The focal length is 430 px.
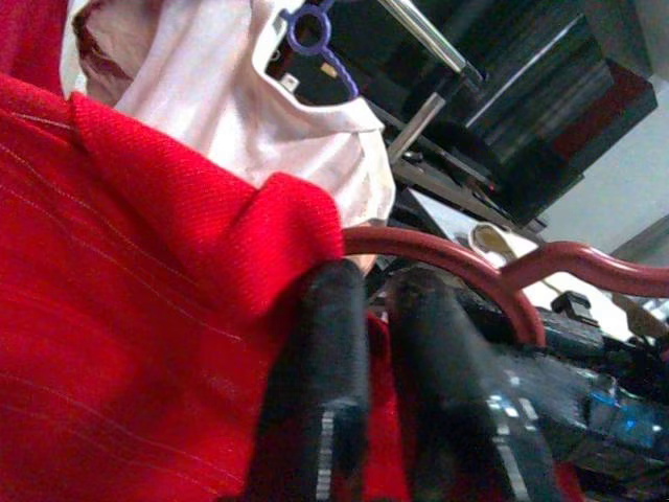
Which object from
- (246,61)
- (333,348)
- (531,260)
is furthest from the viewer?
(246,61)

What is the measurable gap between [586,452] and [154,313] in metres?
0.116

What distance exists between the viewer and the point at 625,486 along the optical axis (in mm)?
119

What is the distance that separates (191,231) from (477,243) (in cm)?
66.8

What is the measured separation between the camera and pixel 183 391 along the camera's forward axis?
11.7 cm

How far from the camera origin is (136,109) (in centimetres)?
41.3

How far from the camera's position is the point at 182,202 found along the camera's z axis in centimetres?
8.2

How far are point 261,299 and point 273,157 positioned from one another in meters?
0.368

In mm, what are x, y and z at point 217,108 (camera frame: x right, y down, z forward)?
(-118, -140, 413)

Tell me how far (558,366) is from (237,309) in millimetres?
85

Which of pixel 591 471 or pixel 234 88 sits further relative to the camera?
pixel 234 88

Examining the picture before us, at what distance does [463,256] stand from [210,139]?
1.232 feet

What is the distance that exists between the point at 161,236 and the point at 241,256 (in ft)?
0.072

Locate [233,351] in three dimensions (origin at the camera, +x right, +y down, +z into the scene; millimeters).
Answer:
(-27, 26, 110)

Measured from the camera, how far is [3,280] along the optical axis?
0.352 feet

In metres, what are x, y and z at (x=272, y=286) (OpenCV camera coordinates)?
(-0.013, 0.007, 0.083)

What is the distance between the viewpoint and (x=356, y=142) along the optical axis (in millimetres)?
424

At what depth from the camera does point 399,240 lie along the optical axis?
0.101m

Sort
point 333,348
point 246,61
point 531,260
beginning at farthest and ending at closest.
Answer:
point 246,61 → point 531,260 → point 333,348

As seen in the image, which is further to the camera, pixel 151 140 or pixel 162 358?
pixel 162 358

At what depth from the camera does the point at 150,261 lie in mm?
101

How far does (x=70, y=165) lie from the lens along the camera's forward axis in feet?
0.299
